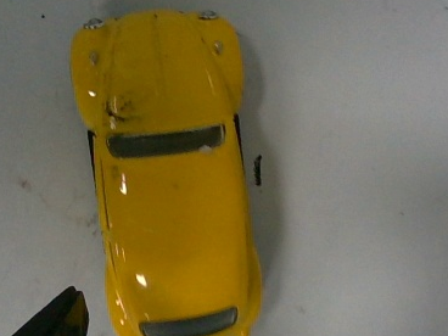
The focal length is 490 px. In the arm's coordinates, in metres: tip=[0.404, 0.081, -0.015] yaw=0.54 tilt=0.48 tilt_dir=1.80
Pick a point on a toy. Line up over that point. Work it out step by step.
Toy: pixel (167, 183)
Going straight down, the gripper lands at: (236, 262)
Gap right in the image ≈ -0.018 m
Gap up in the image ≈ 0.021 m
Image right, in the arm's axes = (cos(yaw), sin(yaw)) = (cos(0.54), sin(0.54)) = (0.858, 0.514)
Image up, in the arm's axes = (-sin(yaw), cos(yaw)) = (-0.514, 0.858)
Move = gap right × image right + gap up × image up = -0.018 × (0.858, 0.514) + 0.021 × (-0.514, 0.858) = (-0.026, 0.009) m
Target = tip + move = (0.404, 0.081) + (-0.026, 0.009) = (0.378, 0.090) m
Distance to move = √((-0.026)² + 0.009²) = 0.028 m
Lined up to begin with (within 0.02 m)? 0.028 ≥ 0.02, so no
